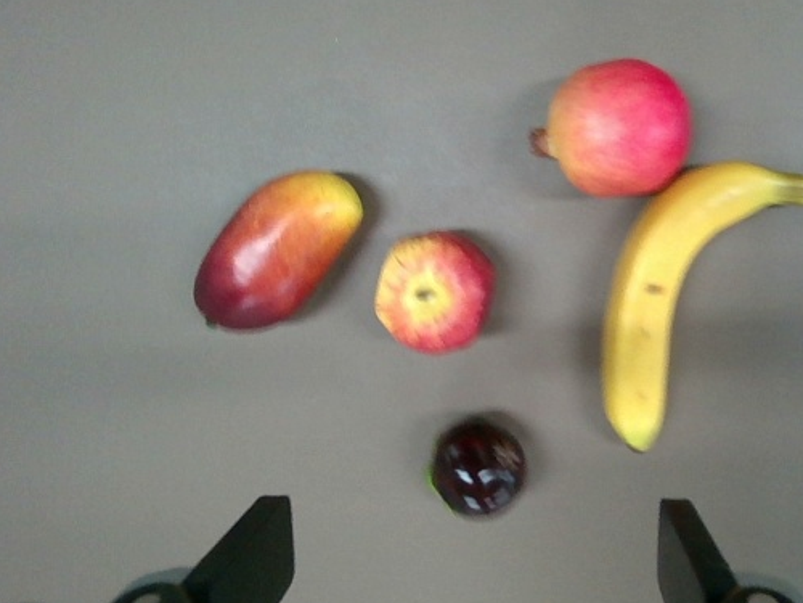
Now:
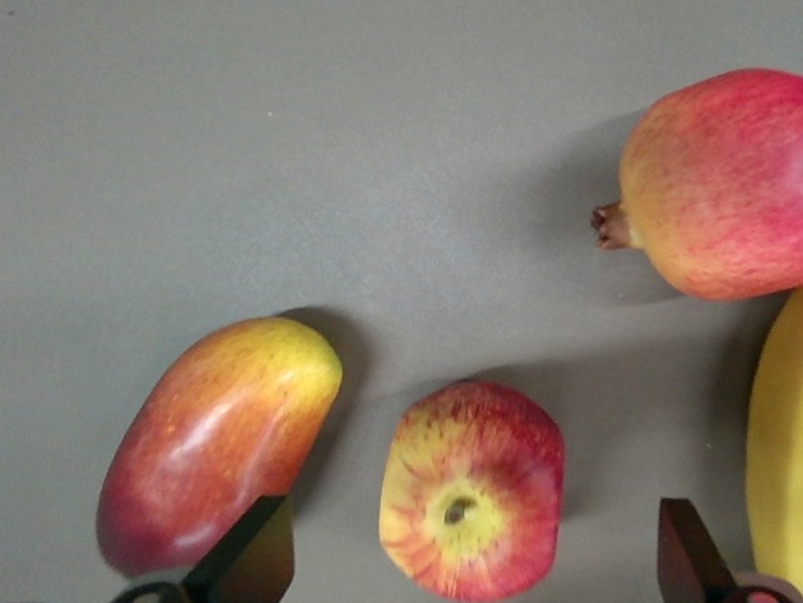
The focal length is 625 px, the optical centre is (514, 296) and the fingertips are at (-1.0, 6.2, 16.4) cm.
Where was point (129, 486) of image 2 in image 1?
[226, 258]
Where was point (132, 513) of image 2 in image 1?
[226, 275]
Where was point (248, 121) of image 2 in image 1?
[320, 42]
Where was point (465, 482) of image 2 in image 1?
[432, 276]
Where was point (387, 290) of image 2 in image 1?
[397, 168]
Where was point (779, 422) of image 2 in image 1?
[623, 276]
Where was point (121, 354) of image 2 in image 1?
[216, 185]
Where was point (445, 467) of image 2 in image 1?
[421, 265]
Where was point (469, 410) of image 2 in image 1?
[440, 238]
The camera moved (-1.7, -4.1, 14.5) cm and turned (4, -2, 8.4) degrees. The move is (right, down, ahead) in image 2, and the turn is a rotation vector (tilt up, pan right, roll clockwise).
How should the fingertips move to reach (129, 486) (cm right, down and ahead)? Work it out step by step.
Match in image 1: (226, 258)
Lens distortion: small
Corrected for the turn = (226, 258) rotated by (-4, 2, -8.4) degrees = (253, 342)
Shift in y = 342 - 486 = -144 px
Pixels from centre = 342 - 296 = 46 px
Depth = (focal length * move down - pixels from centre * move ahead) / shift = (625 * (-4.1) - 46 * 14.5) / (-144) = (-2562.5 - 667) / (-144) = -3229.5 / (-144) = 22.4 cm
Right of the camera ≈ -14.0 cm
Down from the camera ≈ 6.9 cm
Offset = (right, down, depth) - fingertips = (-14.0, 6.9, 22.4) - (-1.0, 6.2, 16.4) = (-13.0, 0.7, 6.0) cm
Would the fingertips close on that exact spot? no
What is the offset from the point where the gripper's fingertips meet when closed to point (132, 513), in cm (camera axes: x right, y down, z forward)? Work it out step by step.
Match in image 1: (226, 275)
Lens distortion: small
Corrected for the turn = (226, 275) rotated by (-4, 2, -8.4) degrees = (255, 359)
Shift in y = 359 - 513 = -154 px
Pixels from centre = 359 - 296 = 63 px
Depth = (focal length * move down - pixels from centre * move ahead) / shift = (625 * (-4.1) - 63 * 14.5) / (-154) = (-2562.5 - 913.5) / (-154) = -3476 / (-154) = 22.6 cm
Right of the camera ≈ -14.0 cm
Down from the camera ≈ 7.9 cm
Offset = (right, down, depth) - fingertips = (-14.0, 7.9, 22.6) - (-1.0, 6.2, 16.4) = (-13.0, 1.7, 6.2) cm
Would the fingertips close on that exact spot? no
